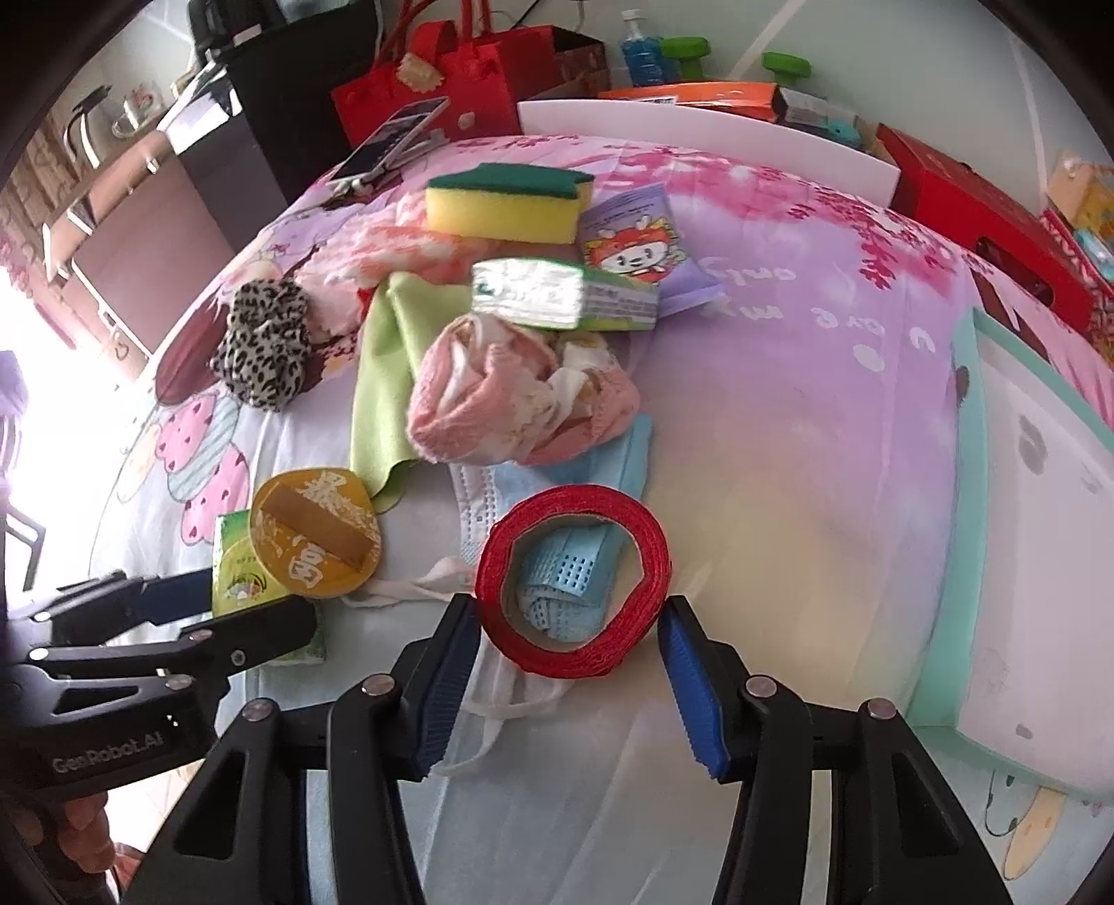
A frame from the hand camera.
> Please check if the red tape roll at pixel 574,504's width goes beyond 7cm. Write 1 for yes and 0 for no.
0
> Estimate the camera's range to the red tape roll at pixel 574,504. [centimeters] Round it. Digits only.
11
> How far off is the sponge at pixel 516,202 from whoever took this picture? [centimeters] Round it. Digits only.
16
